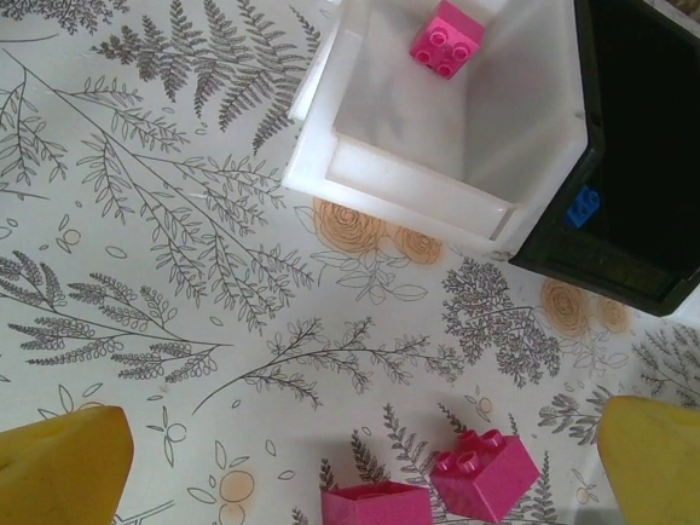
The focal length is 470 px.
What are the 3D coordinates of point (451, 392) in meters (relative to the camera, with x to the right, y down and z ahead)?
(0.050, 0.063, 0.231)

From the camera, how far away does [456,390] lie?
23.3cm

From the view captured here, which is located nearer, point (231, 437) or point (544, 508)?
point (231, 437)

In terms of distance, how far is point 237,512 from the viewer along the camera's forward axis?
0.176 m

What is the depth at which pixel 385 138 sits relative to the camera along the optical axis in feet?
0.852

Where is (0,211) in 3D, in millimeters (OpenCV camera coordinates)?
(-129, -19, 173)

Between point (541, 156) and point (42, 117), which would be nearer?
point (42, 117)

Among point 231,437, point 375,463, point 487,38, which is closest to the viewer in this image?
point 231,437

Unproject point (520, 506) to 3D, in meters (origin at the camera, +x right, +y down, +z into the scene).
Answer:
(0.082, 0.118, 0.227)

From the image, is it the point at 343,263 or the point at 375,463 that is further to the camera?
the point at 343,263

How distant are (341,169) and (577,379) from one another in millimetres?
187

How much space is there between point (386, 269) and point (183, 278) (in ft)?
0.318

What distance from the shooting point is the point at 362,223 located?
0.240 m

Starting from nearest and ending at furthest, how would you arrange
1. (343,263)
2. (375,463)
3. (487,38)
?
1. (375,463)
2. (343,263)
3. (487,38)

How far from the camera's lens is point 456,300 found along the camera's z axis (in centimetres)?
24.9

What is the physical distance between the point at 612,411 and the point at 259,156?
0.603 ft

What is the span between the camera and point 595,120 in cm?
21.6

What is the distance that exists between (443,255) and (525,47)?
12.2cm

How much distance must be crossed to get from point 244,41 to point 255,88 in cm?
2.9

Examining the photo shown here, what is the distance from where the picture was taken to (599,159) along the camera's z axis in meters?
0.213

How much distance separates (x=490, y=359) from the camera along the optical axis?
24.7 centimetres

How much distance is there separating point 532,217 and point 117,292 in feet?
0.606

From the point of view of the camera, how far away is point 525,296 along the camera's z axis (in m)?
0.272
